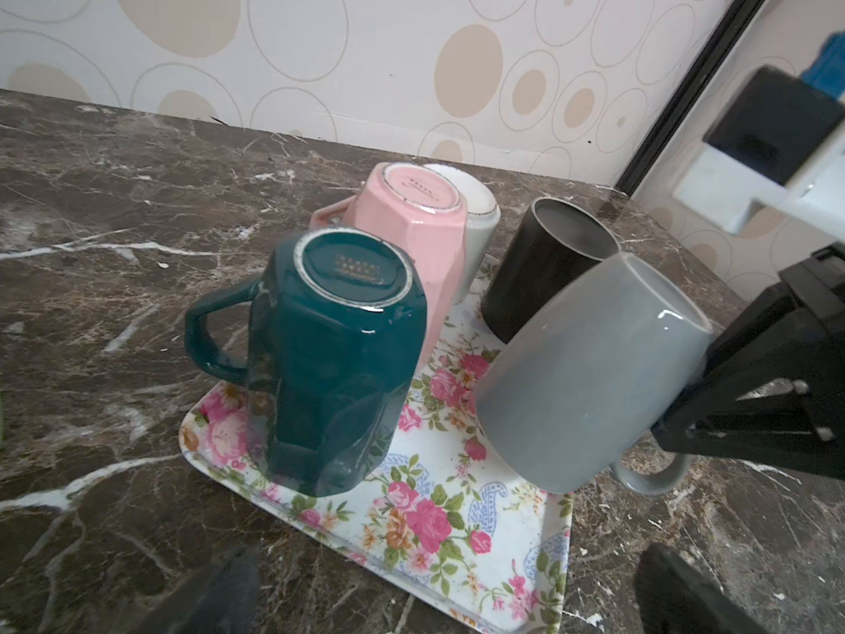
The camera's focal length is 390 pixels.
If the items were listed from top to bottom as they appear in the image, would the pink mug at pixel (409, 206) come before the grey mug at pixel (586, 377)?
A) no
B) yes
B
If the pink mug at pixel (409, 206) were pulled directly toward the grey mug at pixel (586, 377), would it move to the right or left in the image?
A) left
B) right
B
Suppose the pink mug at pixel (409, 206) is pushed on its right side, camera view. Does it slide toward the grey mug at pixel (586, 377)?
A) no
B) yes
A
